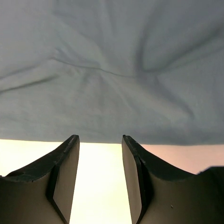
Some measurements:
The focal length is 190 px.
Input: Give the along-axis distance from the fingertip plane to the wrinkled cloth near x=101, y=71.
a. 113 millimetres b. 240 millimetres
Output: a. 113 millimetres
